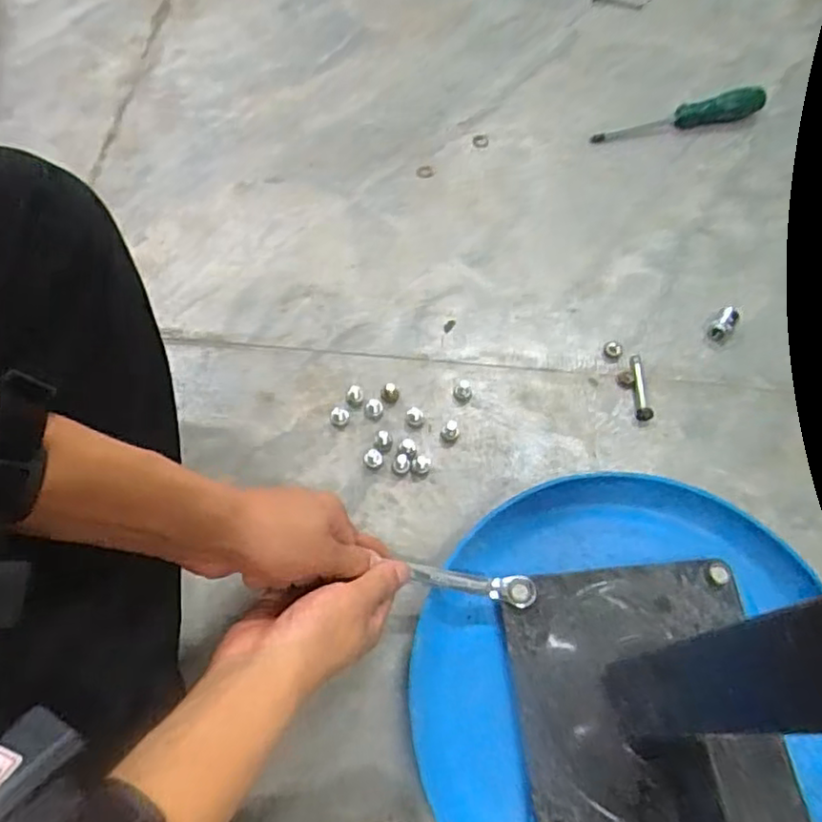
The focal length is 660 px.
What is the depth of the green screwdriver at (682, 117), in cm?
70.0
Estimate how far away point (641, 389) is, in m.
0.547
